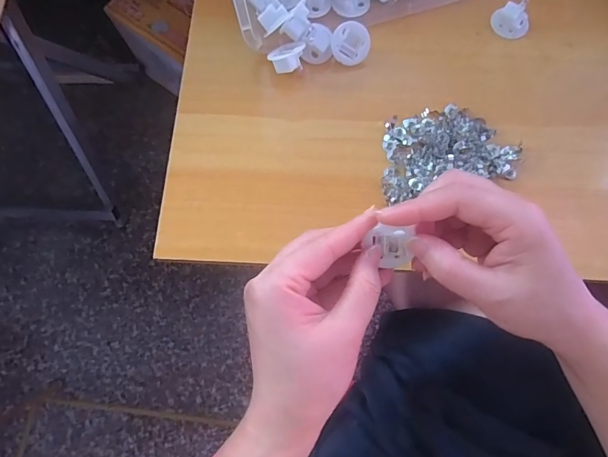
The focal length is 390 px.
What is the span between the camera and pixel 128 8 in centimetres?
81.7

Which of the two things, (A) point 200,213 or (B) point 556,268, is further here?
(A) point 200,213

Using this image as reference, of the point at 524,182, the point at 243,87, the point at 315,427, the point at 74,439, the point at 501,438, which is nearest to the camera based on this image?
the point at 315,427

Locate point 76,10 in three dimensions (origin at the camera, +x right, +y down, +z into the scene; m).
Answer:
(-0.600, -0.576, 1.036)

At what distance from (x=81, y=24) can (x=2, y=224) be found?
56.2 centimetres

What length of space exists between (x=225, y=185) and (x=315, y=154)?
76mm

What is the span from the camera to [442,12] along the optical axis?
1.178 feet

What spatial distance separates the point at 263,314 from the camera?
0.195 metres

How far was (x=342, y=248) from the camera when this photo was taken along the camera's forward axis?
8.24 inches

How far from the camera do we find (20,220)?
2.856 ft

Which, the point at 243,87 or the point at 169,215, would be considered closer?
the point at 169,215

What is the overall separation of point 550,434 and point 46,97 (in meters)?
0.786

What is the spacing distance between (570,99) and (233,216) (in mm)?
306

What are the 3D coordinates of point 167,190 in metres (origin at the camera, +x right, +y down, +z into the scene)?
(-0.109, -0.030, 0.310)

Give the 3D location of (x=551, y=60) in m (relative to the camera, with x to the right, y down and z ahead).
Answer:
(0.222, -0.150, 0.337)

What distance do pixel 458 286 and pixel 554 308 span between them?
4.9cm

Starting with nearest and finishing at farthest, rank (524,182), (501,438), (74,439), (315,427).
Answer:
1. (315,427)
2. (501,438)
3. (524,182)
4. (74,439)

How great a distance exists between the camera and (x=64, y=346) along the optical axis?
0.782 metres

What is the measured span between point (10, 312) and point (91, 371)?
0.729ft

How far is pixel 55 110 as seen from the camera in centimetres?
65.7

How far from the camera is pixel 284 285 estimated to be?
0.638ft

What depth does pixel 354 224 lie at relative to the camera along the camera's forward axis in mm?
216

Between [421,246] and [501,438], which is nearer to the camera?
[421,246]
